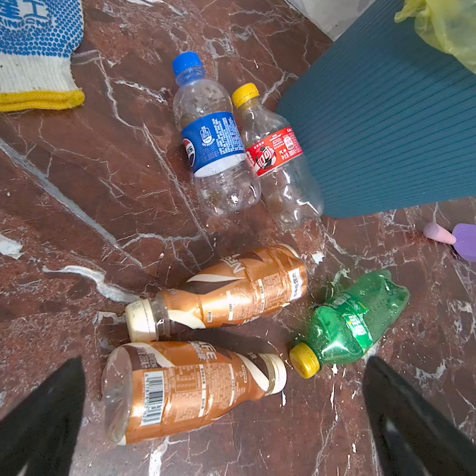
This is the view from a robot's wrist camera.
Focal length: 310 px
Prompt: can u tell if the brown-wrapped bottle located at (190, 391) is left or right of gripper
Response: left

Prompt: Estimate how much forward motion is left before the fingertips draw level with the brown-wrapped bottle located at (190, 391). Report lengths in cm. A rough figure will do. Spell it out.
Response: eight centimetres

